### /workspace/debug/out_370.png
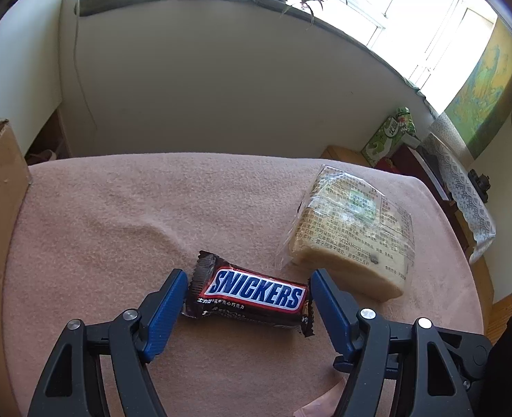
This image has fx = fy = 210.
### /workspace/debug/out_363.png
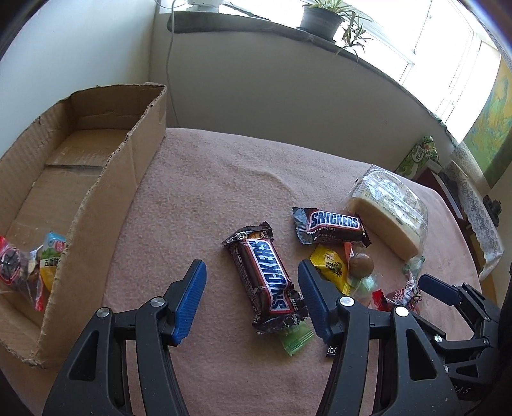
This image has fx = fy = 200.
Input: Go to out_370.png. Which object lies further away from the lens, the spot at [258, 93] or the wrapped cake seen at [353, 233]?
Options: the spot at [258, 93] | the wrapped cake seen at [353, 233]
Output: the spot at [258, 93]
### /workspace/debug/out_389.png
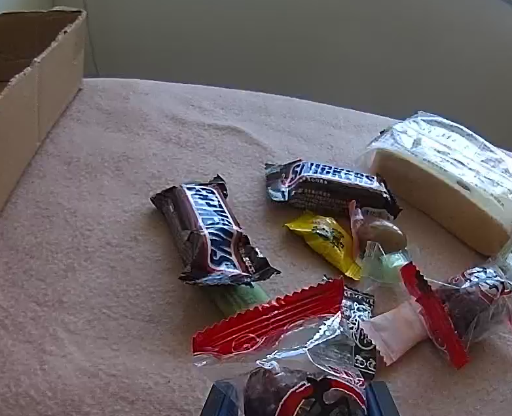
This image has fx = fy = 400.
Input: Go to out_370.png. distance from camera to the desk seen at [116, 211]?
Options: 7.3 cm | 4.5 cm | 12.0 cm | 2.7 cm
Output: 12.0 cm
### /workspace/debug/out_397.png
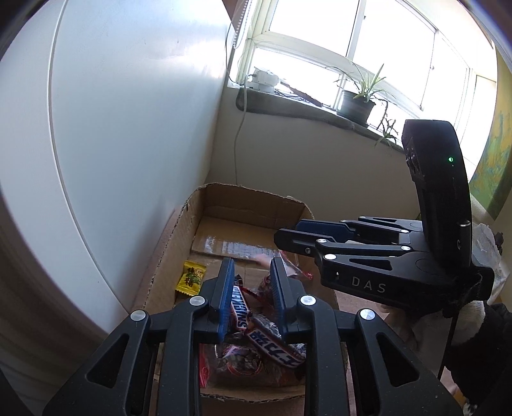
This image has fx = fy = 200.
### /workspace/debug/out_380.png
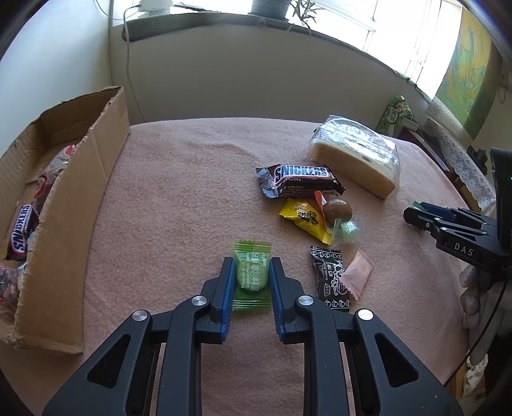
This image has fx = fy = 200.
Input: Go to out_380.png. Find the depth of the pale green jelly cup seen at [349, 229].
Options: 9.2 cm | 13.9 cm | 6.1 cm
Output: 13.9 cm
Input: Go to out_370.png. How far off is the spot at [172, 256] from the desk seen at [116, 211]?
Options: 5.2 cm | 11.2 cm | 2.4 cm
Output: 5.2 cm
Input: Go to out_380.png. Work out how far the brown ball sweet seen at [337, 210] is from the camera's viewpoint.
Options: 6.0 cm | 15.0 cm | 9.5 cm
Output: 15.0 cm
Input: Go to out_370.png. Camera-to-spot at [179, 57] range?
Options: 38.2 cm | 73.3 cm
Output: 38.2 cm
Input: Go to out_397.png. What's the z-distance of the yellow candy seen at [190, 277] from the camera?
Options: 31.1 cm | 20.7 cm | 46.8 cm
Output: 20.7 cm
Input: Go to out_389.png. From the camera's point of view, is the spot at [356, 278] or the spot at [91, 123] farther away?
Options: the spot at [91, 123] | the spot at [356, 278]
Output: the spot at [91, 123]
